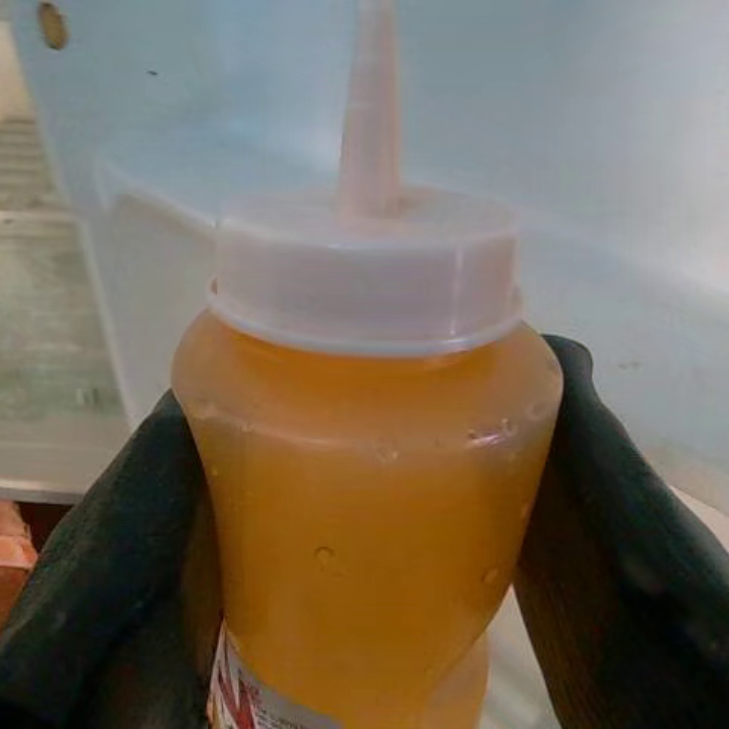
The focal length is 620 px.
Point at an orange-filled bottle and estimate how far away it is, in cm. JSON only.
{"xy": [368, 391], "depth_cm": 6.1}
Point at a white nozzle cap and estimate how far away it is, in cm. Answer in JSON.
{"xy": [368, 269], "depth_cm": 5.6}
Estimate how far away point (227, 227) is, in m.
0.06
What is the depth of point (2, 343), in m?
0.62
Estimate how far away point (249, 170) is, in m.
0.24
